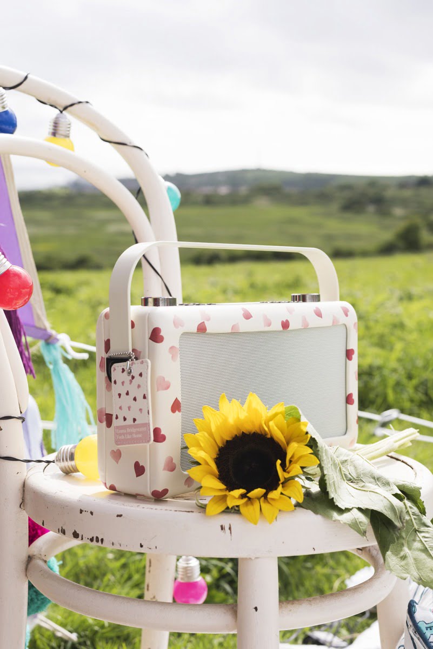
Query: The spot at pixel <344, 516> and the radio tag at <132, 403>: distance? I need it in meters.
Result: Roughly 0.233 meters
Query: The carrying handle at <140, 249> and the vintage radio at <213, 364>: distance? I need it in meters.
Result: Roughly 0.142 meters
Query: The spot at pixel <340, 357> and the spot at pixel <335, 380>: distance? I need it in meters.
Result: Roughly 0.028 meters
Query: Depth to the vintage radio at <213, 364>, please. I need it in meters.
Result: Roughly 1.014 meters
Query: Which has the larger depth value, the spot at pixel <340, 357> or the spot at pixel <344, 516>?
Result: The spot at pixel <340, 357>
